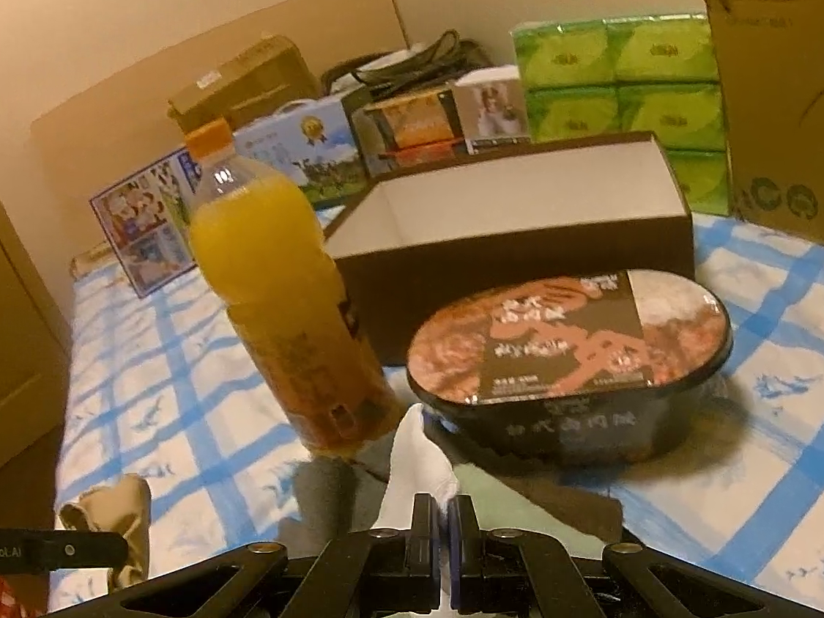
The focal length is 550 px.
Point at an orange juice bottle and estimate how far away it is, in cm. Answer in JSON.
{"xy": [256, 238], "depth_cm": 32.3}
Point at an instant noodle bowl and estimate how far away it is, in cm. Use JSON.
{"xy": [565, 367], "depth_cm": 31.2}
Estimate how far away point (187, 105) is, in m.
1.335
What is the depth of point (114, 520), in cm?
24.5
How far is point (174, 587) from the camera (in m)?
0.074
